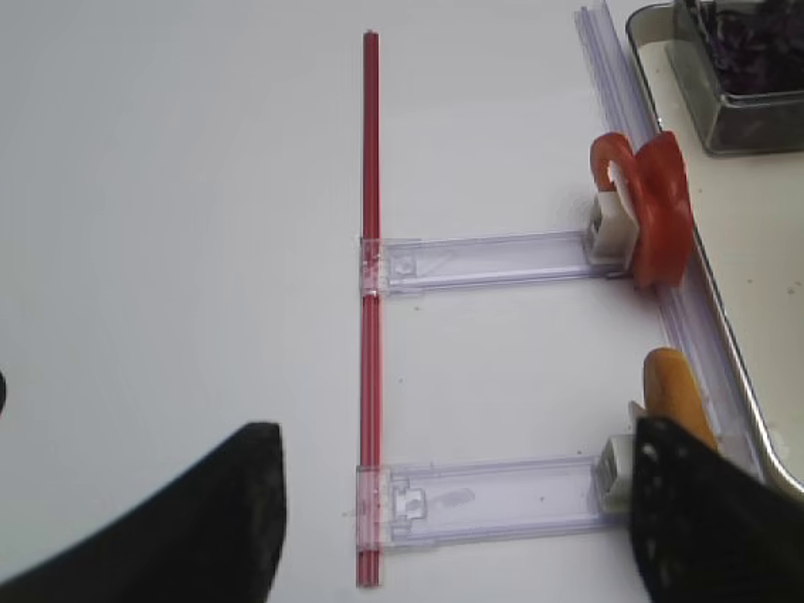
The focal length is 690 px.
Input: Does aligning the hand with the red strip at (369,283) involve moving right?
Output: Nope.
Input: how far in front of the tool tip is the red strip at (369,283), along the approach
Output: 232 millimeters.
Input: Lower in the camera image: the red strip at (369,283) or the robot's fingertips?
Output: The robot's fingertips.
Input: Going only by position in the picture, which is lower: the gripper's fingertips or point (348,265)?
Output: The gripper's fingertips.
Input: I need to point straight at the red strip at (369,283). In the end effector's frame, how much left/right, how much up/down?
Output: Left by 42 millimeters, down by 47 millimeters.
